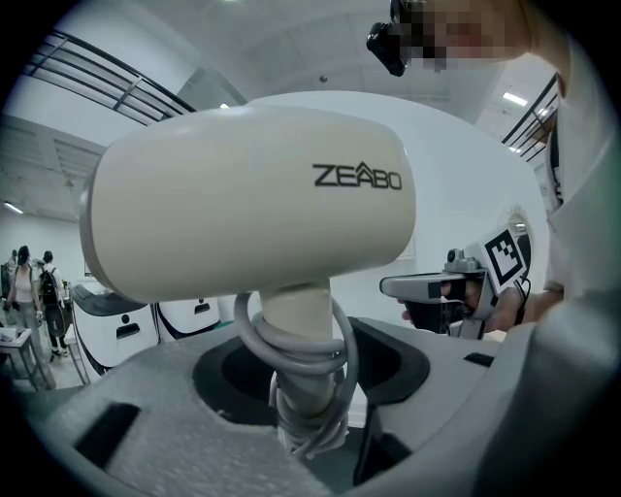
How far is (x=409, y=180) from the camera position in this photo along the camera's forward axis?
2.63 inches

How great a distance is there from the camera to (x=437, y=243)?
664mm

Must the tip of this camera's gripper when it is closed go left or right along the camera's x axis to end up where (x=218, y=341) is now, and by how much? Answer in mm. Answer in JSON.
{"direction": "left", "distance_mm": 60}

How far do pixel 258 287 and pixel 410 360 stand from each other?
0.079m

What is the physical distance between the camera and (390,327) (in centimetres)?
8.1

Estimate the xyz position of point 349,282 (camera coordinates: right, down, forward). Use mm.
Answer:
(260, 243, 976)

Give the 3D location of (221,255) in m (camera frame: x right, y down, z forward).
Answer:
(-0.033, 0.003, 0.048)

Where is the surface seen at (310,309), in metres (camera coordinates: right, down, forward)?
(-0.001, 0.034, 0.078)

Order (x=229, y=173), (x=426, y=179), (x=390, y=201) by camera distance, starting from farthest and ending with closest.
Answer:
(x=426, y=179) → (x=390, y=201) → (x=229, y=173)

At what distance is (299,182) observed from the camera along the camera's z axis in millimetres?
49

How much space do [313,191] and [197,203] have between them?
40mm

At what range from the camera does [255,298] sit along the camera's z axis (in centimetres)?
97.6

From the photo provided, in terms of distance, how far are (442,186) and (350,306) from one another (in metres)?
0.977

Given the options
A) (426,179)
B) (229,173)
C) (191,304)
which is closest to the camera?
(229,173)

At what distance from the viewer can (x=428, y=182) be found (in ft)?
2.318

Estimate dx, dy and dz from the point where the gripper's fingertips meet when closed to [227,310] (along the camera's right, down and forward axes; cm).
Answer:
(-91.6, 61.9, 127.0)

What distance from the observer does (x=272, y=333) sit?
74 mm

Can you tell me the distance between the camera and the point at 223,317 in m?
1.385

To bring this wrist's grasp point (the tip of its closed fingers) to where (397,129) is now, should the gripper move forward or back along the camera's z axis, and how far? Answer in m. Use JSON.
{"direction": "forward", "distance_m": 0.689}

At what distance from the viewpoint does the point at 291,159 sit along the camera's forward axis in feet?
0.158

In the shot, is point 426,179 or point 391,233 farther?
point 426,179

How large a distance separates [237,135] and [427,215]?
954 mm

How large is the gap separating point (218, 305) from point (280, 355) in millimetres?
1796

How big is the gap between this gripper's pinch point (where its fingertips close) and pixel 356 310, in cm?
95.4

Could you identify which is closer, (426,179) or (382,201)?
(382,201)

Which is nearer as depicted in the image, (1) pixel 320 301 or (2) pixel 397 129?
(1) pixel 320 301
